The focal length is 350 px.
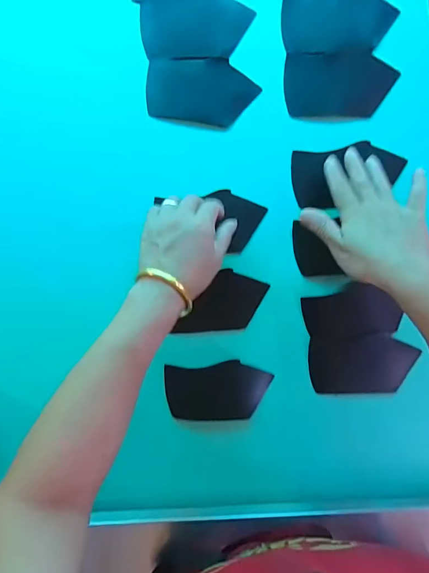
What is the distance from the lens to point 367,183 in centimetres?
38.9

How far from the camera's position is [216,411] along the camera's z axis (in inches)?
17.71

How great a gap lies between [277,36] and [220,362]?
1.318 ft

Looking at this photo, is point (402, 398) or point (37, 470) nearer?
point (37, 470)

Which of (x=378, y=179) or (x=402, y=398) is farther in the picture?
(x=402, y=398)

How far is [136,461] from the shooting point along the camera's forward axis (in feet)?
1.355

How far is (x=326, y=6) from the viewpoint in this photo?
0.423 metres

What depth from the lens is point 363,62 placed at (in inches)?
16.65

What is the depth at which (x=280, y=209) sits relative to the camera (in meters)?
0.436

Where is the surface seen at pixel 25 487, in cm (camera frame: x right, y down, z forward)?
(-13.9, 14.8, 26.0)

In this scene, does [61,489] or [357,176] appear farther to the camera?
[357,176]

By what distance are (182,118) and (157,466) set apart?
42.5 cm

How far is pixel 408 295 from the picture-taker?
0.316m

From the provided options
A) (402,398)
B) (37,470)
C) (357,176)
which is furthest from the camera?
(402,398)

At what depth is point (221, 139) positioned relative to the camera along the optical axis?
1.456 feet

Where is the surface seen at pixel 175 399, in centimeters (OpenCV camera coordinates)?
(-5.0, 14.3, 45.1)

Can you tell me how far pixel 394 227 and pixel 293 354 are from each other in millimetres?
191

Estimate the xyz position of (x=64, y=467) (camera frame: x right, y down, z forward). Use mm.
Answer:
(-119, 143, 280)

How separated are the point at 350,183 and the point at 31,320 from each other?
48.4cm

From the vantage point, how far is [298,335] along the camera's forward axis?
443mm

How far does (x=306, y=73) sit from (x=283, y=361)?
35.5cm

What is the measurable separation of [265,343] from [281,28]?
1.254 ft

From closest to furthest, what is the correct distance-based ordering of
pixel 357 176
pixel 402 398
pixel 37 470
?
pixel 37 470 < pixel 357 176 < pixel 402 398
